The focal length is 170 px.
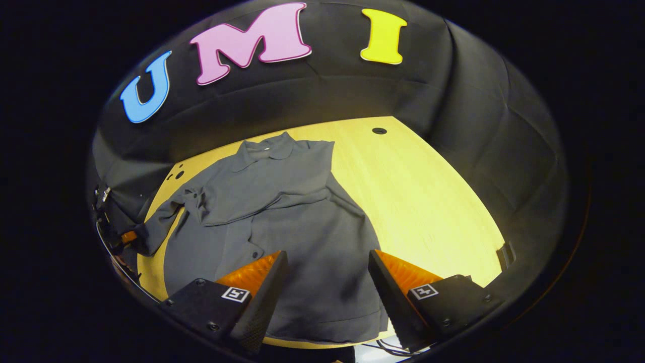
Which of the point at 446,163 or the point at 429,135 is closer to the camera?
the point at 446,163

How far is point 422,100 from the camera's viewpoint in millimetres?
502

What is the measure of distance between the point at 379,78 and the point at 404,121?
0.274 m

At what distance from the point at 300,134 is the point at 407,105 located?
48.7cm

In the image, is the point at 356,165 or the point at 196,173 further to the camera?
the point at 196,173

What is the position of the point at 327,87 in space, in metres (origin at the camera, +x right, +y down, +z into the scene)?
(0.015, -0.372, 0.451)

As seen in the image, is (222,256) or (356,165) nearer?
(222,256)

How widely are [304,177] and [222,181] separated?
25.7 cm

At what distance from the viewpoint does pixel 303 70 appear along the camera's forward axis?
0.369 m

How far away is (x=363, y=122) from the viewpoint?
1.943 ft

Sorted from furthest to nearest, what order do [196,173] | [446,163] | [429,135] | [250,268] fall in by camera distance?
[429,135]
[196,173]
[446,163]
[250,268]

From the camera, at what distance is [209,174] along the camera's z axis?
0.461 meters

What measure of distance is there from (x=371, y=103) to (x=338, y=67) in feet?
0.740

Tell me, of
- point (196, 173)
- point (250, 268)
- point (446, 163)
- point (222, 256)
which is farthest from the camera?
point (196, 173)

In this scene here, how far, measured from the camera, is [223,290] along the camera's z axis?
0.059 metres

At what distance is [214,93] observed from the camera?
1.132ft

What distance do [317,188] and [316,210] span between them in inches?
2.17

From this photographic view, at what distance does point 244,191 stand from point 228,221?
100mm

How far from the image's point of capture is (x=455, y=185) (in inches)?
12.62

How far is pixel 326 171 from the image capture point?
0.380m

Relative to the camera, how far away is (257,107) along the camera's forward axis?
464 mm

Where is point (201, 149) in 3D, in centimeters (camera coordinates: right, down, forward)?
(-55.1, -18.6, 56.2)

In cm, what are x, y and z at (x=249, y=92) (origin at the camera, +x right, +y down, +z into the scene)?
(-23.5, -33.8, 39.3)
